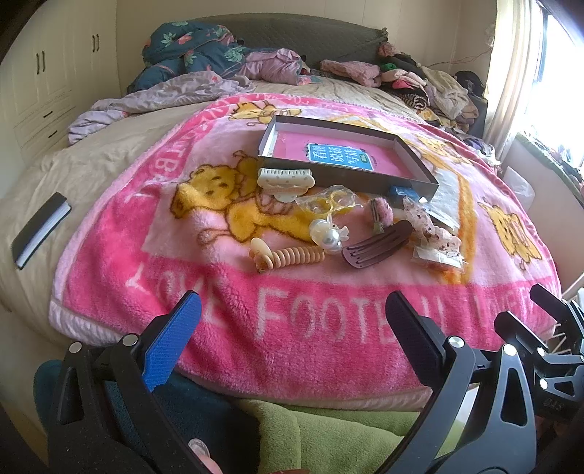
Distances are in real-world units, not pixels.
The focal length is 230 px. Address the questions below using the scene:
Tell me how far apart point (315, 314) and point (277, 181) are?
0.174 m

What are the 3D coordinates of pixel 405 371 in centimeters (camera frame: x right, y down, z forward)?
(11.7, 14.3, 17.6)

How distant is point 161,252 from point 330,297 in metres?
0.196

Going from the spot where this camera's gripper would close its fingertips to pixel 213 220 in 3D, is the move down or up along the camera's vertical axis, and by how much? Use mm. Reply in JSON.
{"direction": "up", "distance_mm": 49}

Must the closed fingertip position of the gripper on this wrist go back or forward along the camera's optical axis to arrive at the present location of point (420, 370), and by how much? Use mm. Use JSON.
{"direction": "back", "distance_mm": 63}

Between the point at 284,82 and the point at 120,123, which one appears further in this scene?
the point at 284,82

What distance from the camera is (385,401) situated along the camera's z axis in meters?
0.172

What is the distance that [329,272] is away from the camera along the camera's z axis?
235 mm

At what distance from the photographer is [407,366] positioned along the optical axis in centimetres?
17.8

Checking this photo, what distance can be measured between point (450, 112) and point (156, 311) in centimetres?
206.4

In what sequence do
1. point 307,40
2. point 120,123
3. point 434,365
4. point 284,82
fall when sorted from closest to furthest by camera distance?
point 434,365 < point 120,123 < point 284,82 < point 307,40

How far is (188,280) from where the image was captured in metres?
0.212

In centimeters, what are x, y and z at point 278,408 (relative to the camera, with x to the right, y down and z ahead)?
(-1.0, 14.2, 14.0)

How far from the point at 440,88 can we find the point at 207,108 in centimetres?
180.4

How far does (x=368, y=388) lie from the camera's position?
0.170m

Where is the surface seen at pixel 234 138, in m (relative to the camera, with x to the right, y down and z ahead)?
(-0.119, -0.196, 0.430)

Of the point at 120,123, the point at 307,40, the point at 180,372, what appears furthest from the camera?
the point at 307,40

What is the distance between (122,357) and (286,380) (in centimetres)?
16.2

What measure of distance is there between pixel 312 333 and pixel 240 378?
81mm

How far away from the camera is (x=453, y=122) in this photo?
1.335m

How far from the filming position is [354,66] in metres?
1.343

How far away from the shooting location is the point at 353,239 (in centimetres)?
26.8

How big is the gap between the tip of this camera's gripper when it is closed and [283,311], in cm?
8.3

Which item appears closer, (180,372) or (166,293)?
(180,372)

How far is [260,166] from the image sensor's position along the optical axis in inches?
12.30

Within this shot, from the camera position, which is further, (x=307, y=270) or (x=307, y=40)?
(x=307, y=40)

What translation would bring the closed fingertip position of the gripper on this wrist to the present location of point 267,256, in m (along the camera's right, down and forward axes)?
(-0.023, -0.011, 0.088)
